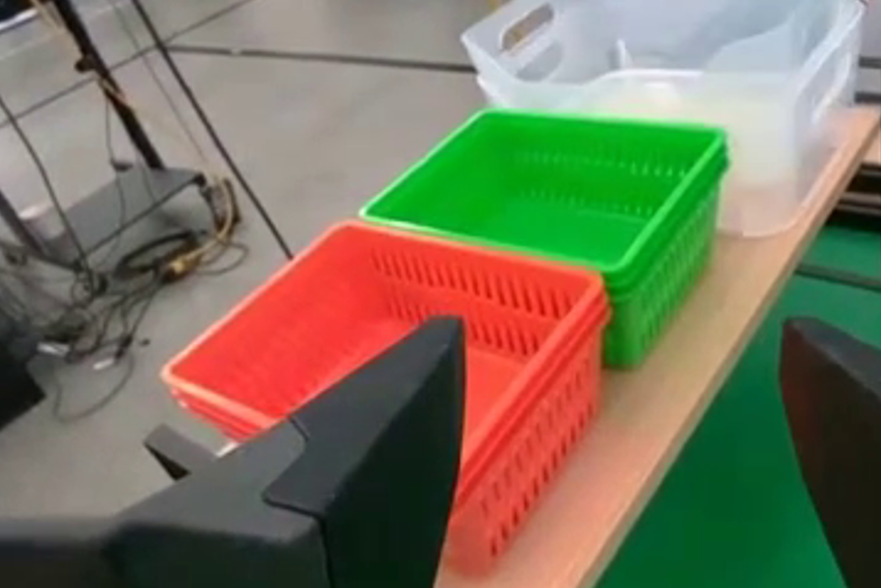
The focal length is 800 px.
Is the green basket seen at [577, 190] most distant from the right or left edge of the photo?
left
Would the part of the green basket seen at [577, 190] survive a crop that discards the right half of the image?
no
